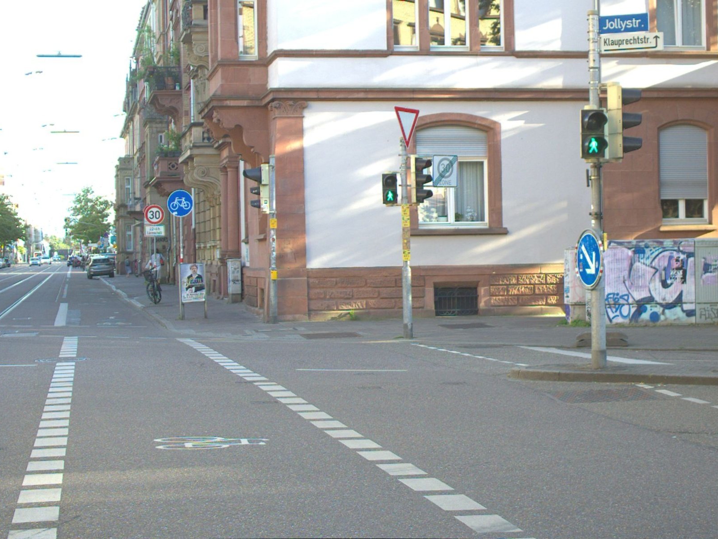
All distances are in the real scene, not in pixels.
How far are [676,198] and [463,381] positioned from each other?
58.9 feet

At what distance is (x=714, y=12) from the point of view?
112ft

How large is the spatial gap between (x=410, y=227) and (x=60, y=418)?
19.4 meters

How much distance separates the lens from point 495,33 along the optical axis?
38793 millimetres

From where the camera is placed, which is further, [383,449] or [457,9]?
[457,9]

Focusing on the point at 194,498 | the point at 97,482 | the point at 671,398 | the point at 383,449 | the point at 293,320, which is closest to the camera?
the point at 194,498

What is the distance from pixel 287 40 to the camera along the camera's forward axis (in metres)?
32.9

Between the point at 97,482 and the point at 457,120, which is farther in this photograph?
the point at 457,120

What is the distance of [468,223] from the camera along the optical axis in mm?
33367

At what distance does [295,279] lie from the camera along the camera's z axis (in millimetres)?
32243

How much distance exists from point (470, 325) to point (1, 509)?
21.7 m

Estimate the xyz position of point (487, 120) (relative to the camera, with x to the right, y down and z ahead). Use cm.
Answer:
(277, -318, 3314)

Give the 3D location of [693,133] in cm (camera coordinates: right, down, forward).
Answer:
(737, -298, 3399)

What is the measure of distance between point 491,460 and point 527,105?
22.9 m

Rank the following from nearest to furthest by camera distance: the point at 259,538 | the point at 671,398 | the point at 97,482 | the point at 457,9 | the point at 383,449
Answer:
the point at 259,538
the point at 97,482
the point at 383,449
the point at 671,398
the point at 457,9

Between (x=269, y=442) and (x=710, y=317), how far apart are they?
1874cm

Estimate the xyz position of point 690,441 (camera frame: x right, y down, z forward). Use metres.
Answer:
(2.63, 1.35, 12.23)

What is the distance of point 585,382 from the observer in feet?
55.0

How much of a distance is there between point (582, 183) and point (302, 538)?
85.8 ft

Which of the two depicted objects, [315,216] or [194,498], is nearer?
[194,498]

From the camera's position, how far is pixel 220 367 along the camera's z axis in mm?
19956

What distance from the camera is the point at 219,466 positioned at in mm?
10716

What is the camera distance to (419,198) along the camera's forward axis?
3281 centimetres
